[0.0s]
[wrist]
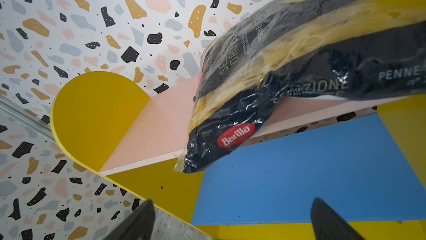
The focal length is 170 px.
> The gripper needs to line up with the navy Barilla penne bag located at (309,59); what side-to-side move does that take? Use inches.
2.0 inches right
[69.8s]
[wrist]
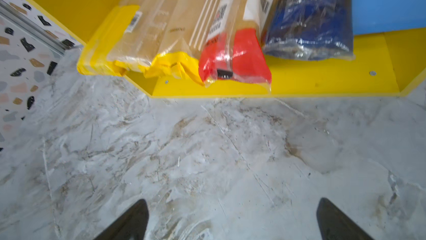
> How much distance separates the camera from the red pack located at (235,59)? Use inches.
about 6.5 inches
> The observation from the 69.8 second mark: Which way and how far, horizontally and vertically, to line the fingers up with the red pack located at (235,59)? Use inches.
0.2 inches right; 2.1 inches up
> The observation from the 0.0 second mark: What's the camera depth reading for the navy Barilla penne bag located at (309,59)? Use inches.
about 4.3 inches
